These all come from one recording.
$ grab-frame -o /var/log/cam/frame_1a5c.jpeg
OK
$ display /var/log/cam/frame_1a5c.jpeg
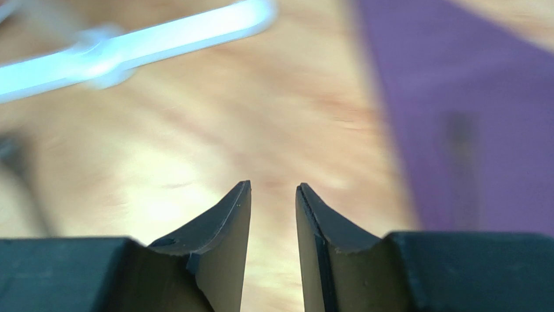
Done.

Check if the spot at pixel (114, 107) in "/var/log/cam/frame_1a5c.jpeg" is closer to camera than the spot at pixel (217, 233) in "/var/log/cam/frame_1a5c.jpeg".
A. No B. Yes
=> A. No
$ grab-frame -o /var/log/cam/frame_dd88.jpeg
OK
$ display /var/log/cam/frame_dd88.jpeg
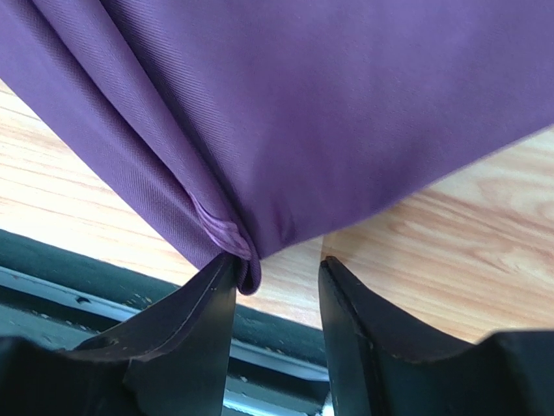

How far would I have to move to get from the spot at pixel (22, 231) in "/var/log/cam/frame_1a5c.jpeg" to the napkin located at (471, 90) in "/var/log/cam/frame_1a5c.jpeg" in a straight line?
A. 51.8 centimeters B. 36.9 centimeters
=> A. 51.8 centimeters
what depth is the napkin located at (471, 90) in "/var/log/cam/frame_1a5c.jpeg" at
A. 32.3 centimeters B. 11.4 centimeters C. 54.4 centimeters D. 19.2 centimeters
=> A. 32.3 centimeters
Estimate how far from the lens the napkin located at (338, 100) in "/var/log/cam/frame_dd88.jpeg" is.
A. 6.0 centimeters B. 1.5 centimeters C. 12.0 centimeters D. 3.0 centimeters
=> C. 12.0 centimeters
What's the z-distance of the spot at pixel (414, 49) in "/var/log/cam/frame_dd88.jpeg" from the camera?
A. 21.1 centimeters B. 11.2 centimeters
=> B. 11.2 centimeters
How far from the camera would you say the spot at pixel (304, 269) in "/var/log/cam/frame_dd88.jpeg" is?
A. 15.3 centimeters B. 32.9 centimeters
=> A. 15.3 centimeters
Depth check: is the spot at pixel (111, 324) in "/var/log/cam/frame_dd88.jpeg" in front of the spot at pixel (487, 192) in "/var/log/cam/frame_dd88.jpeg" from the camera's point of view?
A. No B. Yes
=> A. No
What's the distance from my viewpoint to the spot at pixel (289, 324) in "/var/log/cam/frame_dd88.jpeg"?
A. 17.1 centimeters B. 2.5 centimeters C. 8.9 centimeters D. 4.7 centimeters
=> A. 17.1 centimeters
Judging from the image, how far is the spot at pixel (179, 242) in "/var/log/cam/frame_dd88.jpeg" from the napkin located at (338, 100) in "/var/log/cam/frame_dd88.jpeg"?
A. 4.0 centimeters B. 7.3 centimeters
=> B. 7.3 centimeters
